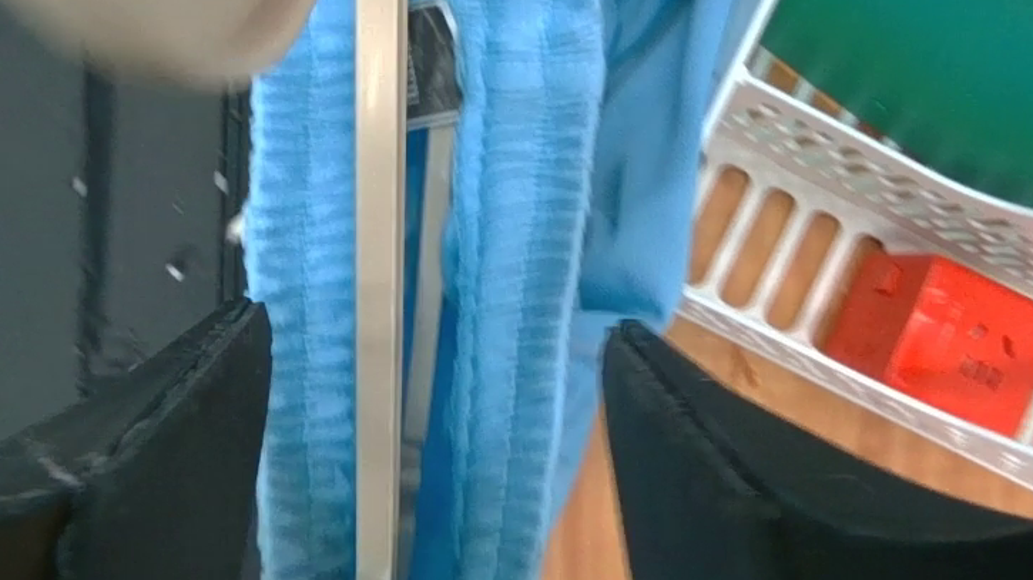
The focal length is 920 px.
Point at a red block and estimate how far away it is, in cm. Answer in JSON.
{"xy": [933, 329], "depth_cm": 36.0}
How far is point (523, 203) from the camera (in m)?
0.171
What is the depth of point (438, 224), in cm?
17.6
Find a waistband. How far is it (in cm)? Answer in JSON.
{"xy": [516, 147], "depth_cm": 17.2}
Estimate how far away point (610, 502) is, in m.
0.419
